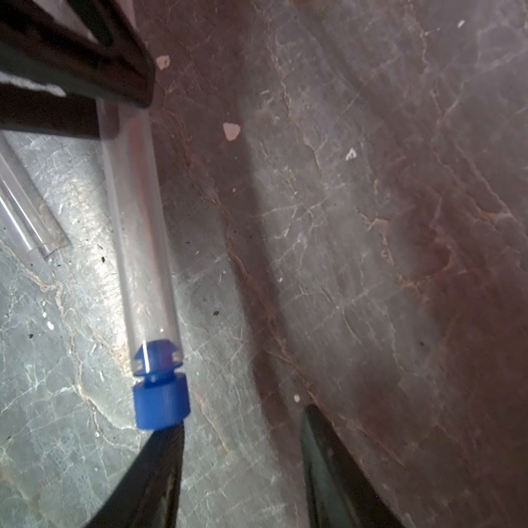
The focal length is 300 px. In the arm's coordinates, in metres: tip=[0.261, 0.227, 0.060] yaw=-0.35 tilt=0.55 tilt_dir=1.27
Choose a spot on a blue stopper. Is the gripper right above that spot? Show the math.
Blue stopper: pixel (161, 402)
Spot straight below the gripper: (243, 382)
Offset right in the picture ≈ -0.022 m
Offset up in the picture ≈ 0.013 m, ignoring height (the point only appears below the landing spot because of the viewpoint)
Picture right, in the arm's axes = (cos(yaw), sin(yaw)) = (cos(-0.35), sin(-0.35)) = (0.939, -0.343)
Picture up, in the arm's axes = (-sin(yaw), cos(yaw)) = (0.343, 0.939)
Move = offset right × picture right + offset up × picture up = -0.022 × (0.939, -0.343) + 0.013 × (0.343, 0.939) = (-0.016, 0.020) m
Goal = tip + move = (0.261, 0.227) + (-0.016, 0.020) = (0.245, 0.247) m
Distance to move = √((-0.016)² + 0.020²) = 0.026 m
Lined up (within 0.02 m)? 0.026 ≥ 0.02, so no
